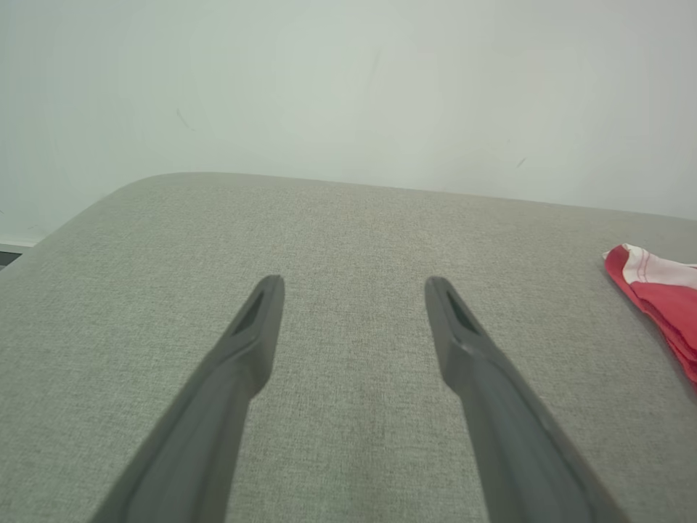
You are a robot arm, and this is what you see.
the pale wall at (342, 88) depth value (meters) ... 0.569
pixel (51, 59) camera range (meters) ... 0.569
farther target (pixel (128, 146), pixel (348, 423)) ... pixel (128, 146)
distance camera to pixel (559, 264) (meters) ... 0.308
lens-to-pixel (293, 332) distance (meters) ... 0.229
